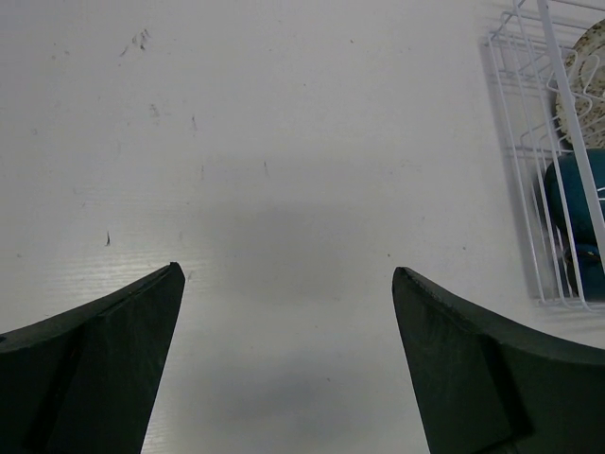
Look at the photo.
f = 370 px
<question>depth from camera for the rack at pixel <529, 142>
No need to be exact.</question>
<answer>approximately 0.50 metres</answer>
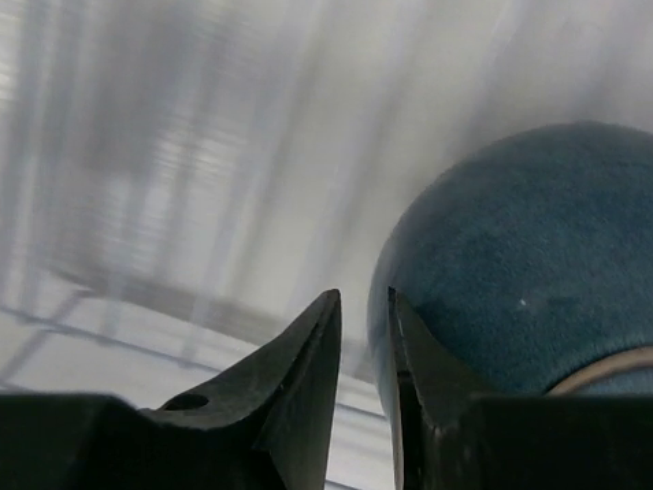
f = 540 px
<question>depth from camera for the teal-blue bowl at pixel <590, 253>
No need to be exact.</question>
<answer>approximately 0.12 metres</answer>
